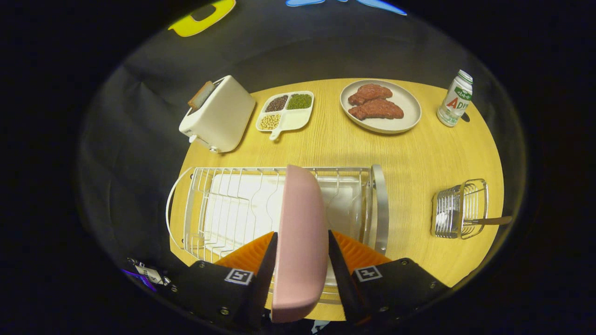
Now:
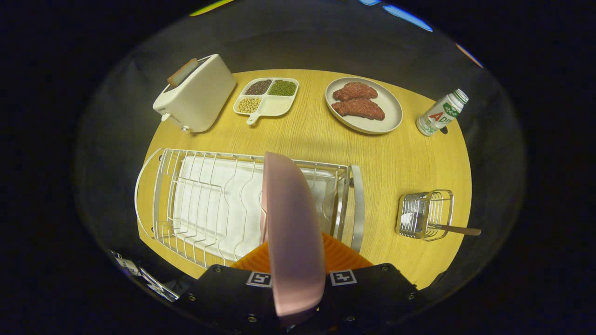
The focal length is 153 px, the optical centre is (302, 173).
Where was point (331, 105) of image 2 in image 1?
[348, 111]
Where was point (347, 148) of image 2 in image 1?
[371, 151]
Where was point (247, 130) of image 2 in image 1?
[271, 146]
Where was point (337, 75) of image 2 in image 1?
[349, 80]
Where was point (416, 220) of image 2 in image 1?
[452, 218]
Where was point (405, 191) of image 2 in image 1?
[437, 189]
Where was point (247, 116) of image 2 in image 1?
[270, 132]
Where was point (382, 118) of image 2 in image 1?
[401, 116]
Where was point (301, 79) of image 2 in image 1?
[316, 90]
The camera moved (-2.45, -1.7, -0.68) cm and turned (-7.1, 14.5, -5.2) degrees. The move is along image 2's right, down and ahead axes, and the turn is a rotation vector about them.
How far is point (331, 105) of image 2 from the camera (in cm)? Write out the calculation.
Same point in image 1: (348, 111)
Lens distortion: too large to triangulate
Depth ≈ 31.6 cm
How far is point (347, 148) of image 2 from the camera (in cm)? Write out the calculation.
Same point in image 1: (371, 151)
Lens distortion: too large to triangulate
Depth ≈ 30.7 cm
